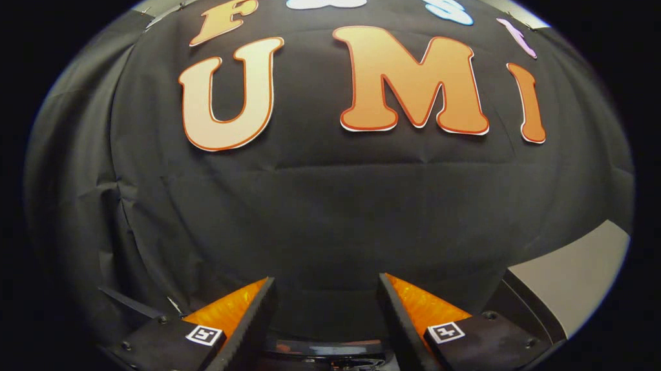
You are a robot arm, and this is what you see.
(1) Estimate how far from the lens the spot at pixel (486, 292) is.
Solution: 51.8 cm
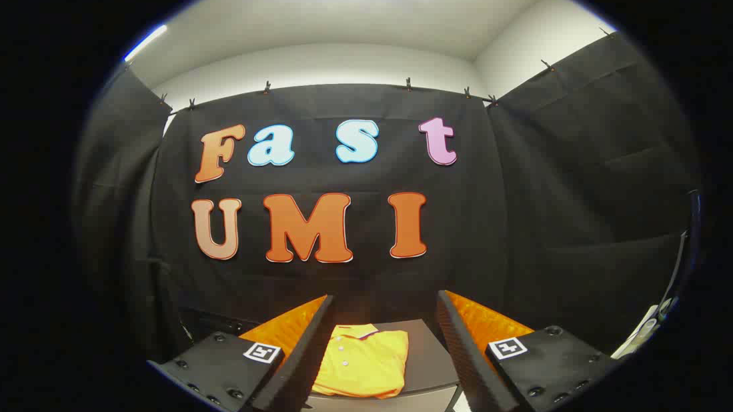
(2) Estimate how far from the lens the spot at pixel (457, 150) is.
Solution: 102.6 cm
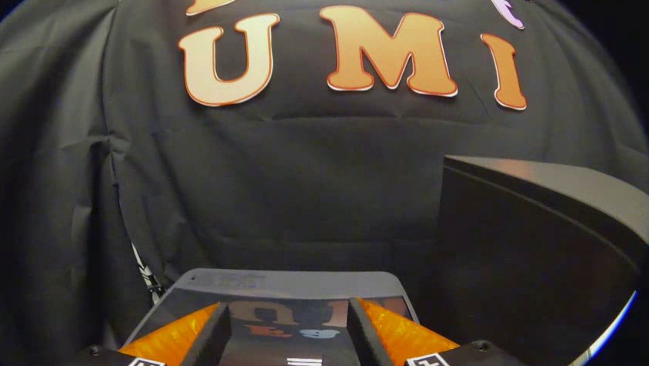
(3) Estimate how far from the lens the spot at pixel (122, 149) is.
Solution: 62.3 cm
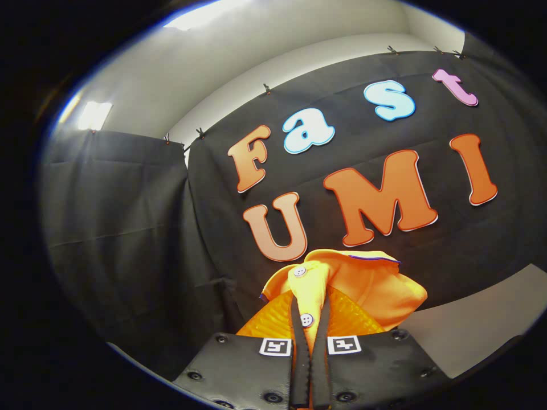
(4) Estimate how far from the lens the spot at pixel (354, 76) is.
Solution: 66.3 cm
